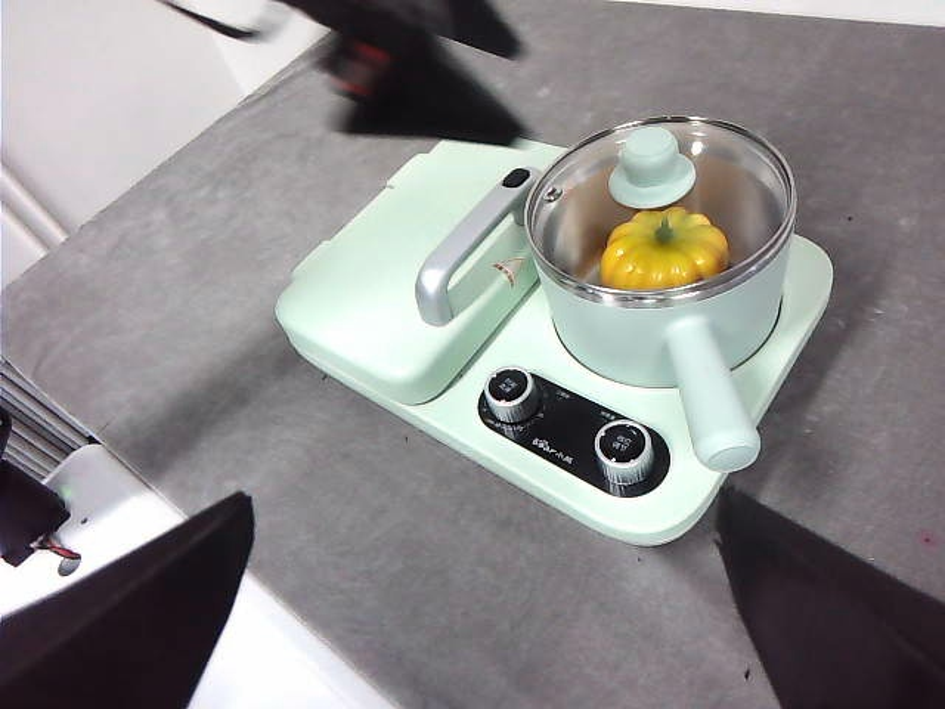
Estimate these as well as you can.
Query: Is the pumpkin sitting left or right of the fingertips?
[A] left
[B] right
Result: B
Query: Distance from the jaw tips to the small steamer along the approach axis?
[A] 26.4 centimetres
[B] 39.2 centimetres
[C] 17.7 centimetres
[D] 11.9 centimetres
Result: A
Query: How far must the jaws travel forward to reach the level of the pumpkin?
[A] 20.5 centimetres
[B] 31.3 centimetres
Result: B
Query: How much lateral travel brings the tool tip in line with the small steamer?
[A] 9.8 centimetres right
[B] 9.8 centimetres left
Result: A
